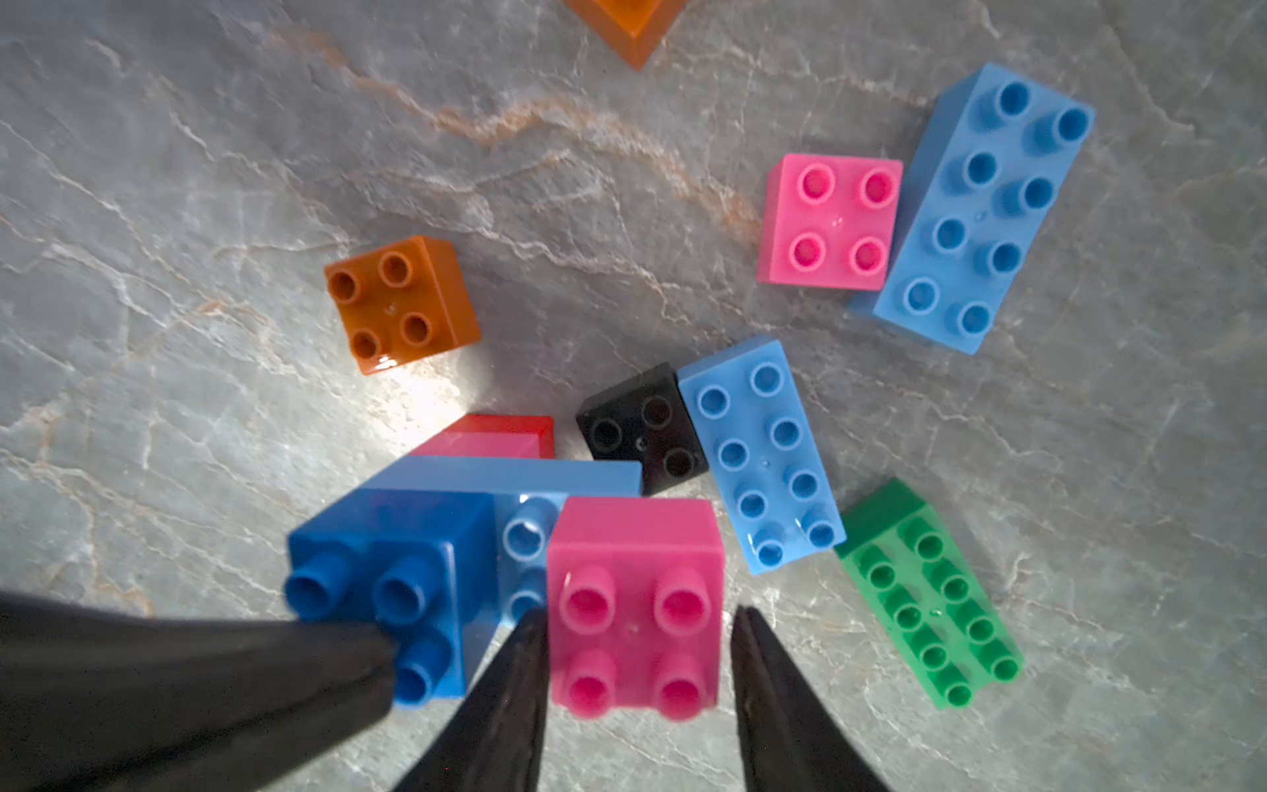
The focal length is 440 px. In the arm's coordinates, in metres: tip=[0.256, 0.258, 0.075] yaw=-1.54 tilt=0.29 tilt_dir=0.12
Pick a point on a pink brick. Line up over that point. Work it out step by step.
Pink brick: pixel (635, 562)
Going straight down, the gripper lands at: (640, 638)
Offset right in the picture ≈ -0.001 m
Offset up in the picture ≈ 0.025 m
Picture right, in the arm's axes = (cos(yaw), sin(yaw)) = (cos(-1.54), sin(-1.54)) = (0.031, -1.000)
Picture up, in the arm's axes = (-sin(yaw), cos(yaw)) = (1.000, 0.031)
Move = offset right × picture right + offset up × picture up = -0.001 × (0.031, -1.000) + 0.025 × (1.000, 0.031) = (0.025, 0.002) m
New position = tip + move = (0.256, 0.258) + (0.025, 0.002) = (0.281, 0.260) m
Length of the move = √(0.025² + 0.002²) = 0.025 m
Lined up to begin with (within 0.02 m)? 0.025 ≥ 0.02, so no
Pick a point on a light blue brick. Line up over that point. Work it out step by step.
Light blue brick: pixel (1005, 133)
Going straight down, the gripper lands at: (640, 638)
Offset right in the picture ≈ 0.093 m
Offset up in the picture ≈ 0.106 m
Picture right, in the arm's axes = (cos(yaw), sin(yaw)) = (cos(-1.54), sin(-1.54)) = (0.031, -1.000)
Picture up, in the arm's axes = (-sin(yaw), cos(yaw)) = (1.000, 0.031)
Move = offset right × picture right + offset up × picture up = 0.093 × (0.031, -1.000) + 0.106 × (1.000, 0.031) = (0.109, -0.090) m
New position = tip + move = (0.256, 0.258) + (0.109, -0.090) = (0.365, 0.168) m
Length of the move = √(0.109² + (-0.090)²) = 0.141 m
Lined up to begin with (within 0.02 m)? 0.141 ≥ 0.02, so no
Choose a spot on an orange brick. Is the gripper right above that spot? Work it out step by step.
Orange brick: pixel (398, 290)
Going straight down, the gripper lands at: (640, 638)
Offset right in the picture ≈ -0.071 m
Offset up in the picture ≈ 0.069 m
Picture right, in the arm's axes = (cos(yaw), sin(yaw)) = (cos(-1.54), sin(-1.54)) = (0.031, -1.000)
Picture up, in the arm's axes = (-sin(yaw), cos(yaw)) = (1.000, 0.031)
Move = offset right × picture right + offset up × picture up = -0.071 × (0.031, -1.000) + 0.069 × (1.000, 0.031) = (0.067, 0.073) m
New position = tip + move = (0.256, 0.258) + (0.067, 0.073) = (0.323, 0.331) m
Length of the move = √(0.067² + 0.073²) = 0.099 m
Lined up (within 0.02 m)? 0.099 ≥ 0.02, so no
